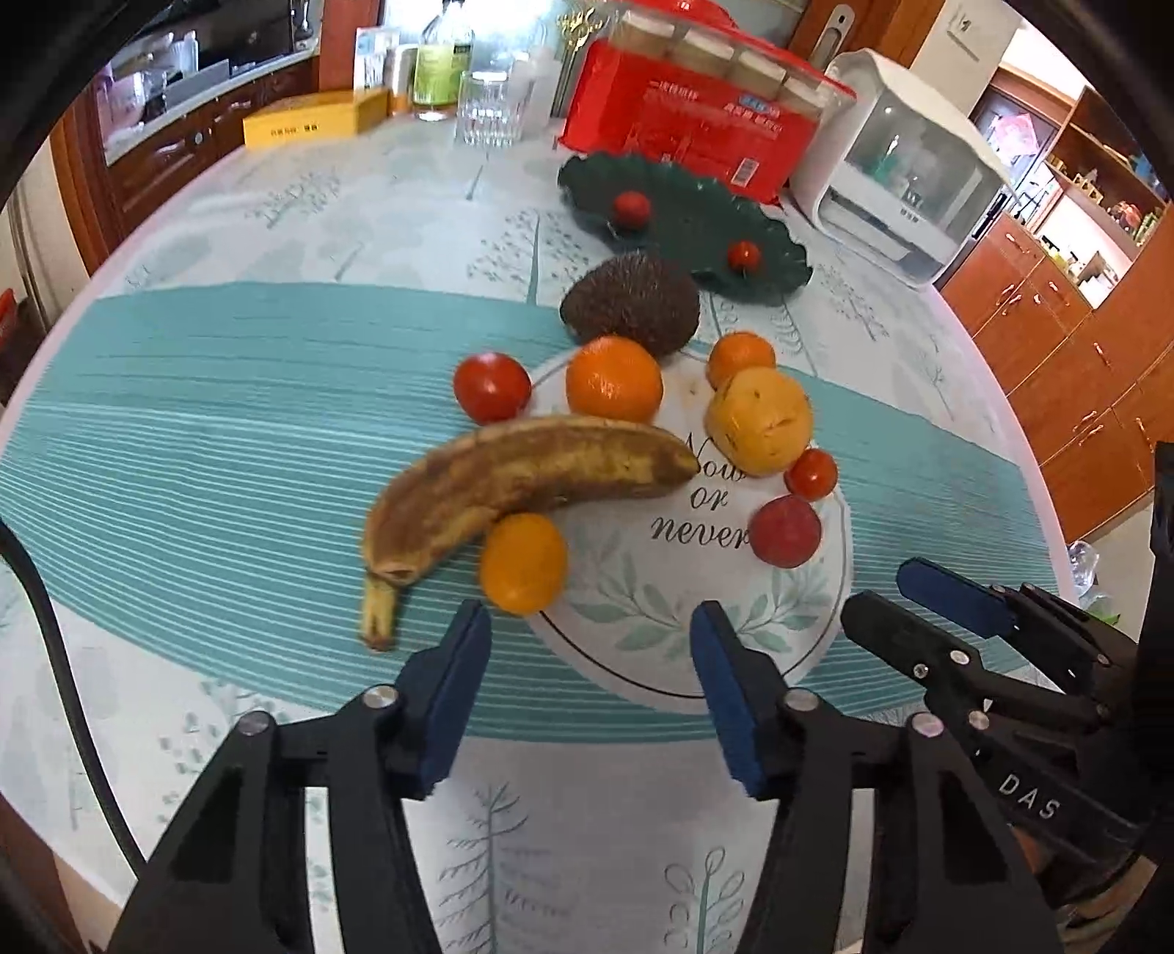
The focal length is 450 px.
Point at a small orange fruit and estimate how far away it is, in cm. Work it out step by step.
Position in the image: (613, 379)
Edges: (566, 369), (663, 385)
Size in pixels = √((663 - 566)² + (385 - 369)²) = 98 px
Real size ≈ 4.4 cm
Depth = focal length · real size / size in pixels = 450 · 4.4 / 98 = 20.2 cm
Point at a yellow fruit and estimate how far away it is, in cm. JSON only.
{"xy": [760, 422], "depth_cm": 19.1}
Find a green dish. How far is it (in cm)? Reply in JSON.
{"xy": [695, 227], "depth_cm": 34.9}
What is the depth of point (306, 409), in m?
0.18
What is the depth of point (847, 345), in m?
0.33
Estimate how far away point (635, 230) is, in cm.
31.0
